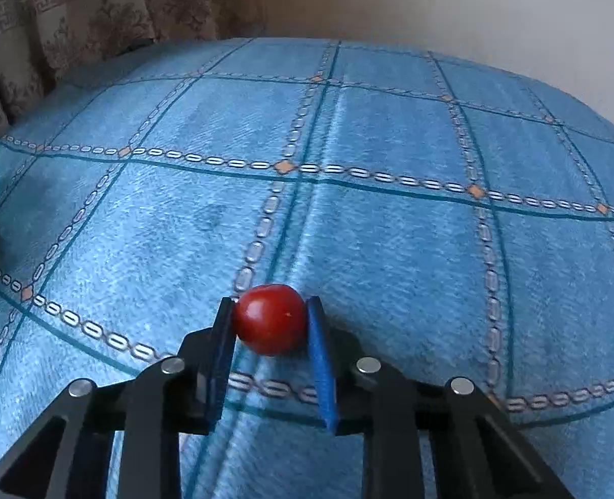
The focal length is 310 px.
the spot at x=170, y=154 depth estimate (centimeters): 20.0
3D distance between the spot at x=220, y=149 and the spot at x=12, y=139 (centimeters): 27.8
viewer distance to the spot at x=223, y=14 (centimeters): 75.3
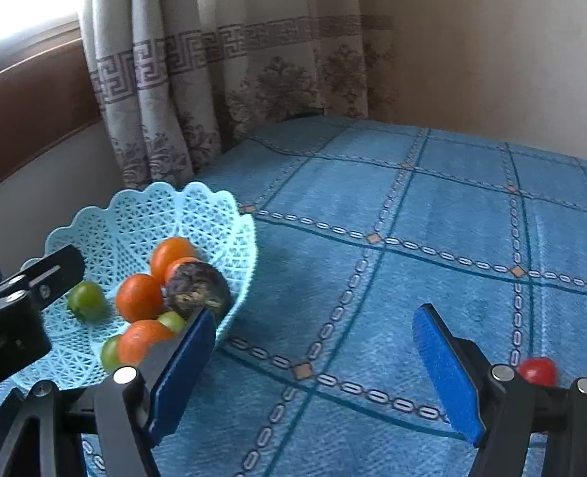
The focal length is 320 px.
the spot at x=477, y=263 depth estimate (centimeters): 22.6
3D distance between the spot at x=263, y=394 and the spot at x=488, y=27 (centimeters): 110.2
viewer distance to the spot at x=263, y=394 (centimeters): 17.5
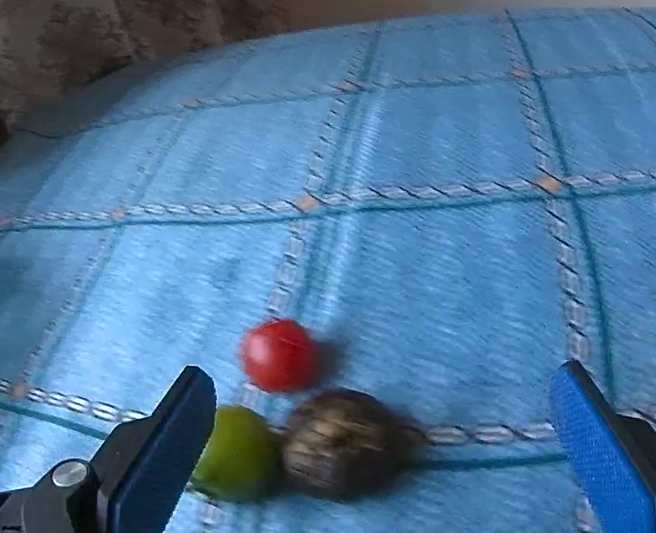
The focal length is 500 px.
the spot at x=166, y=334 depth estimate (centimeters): 22.5
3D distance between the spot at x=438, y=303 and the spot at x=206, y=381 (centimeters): 11.5
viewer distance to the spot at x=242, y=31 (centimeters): 102.7
